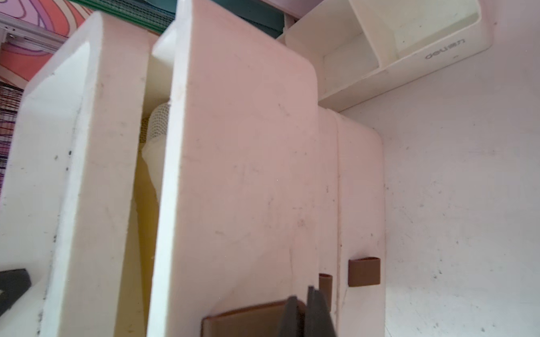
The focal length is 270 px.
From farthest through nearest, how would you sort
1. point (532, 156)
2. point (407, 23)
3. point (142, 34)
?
point (407, 23) > point (532, 156) > point (142, 34)

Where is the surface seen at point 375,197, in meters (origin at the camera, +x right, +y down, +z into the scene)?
(0.106, 0.027, 0.257)

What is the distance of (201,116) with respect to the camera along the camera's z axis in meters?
0.119

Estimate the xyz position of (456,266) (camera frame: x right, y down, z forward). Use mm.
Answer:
(157, 77, 211)

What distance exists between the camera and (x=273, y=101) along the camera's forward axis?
13.5cm

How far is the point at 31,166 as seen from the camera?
10.47 inches

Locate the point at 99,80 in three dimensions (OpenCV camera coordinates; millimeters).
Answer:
(-75, -37, 129)

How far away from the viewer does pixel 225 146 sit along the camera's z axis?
12.4 cm

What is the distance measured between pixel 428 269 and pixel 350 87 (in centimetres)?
17.9

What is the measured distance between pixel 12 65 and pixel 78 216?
2.677ft

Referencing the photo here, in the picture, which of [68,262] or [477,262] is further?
[477,262]

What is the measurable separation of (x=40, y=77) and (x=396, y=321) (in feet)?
1.163

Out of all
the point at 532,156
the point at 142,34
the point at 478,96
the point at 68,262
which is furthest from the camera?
the point at 478,96

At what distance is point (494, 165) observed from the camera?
0.645 ft

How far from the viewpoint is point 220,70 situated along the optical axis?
123mm

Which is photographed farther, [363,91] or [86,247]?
[363,91]

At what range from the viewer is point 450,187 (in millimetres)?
221

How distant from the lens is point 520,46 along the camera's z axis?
0.623ft

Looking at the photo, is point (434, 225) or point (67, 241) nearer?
point (67, 241)

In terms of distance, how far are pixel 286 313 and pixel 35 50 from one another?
2.995ft

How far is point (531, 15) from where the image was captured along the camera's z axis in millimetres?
186

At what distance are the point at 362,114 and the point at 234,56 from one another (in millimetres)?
215

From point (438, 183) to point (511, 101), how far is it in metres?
0.084
